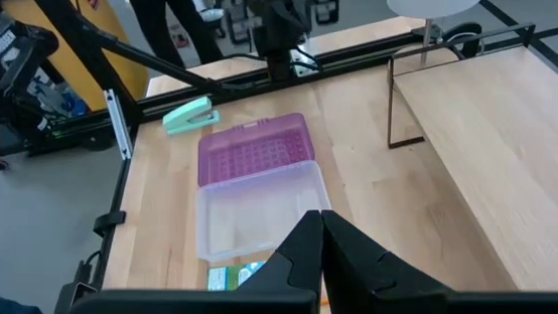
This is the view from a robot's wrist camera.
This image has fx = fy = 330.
| range point (242,227) to point (101,71) (m) | 0.438 |
| range point (182,249) to point (29,237) (m) | 1.643 |
| range point (509,73) to point (552,191) (m) | 0.195 |
| far object point (195,258) vs point (509,73) | point (195,258) |
| point (182,249) z-depth (m) | 0.534 |
| point (552,191) depth (m) | 0.319 |
| point (242,227) z-depth (m) | 0.533 |
| range to point (29,237) (m) | 1.694 |
